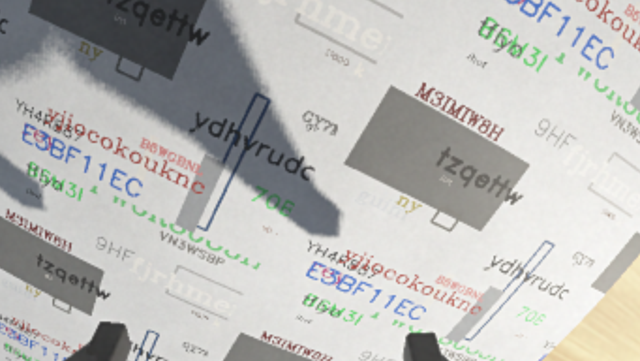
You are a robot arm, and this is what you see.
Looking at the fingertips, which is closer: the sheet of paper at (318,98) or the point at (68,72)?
The sheet of paper

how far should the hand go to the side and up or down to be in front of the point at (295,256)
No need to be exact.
1 cm right, then 1 cm up

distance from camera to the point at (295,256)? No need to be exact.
14 cm

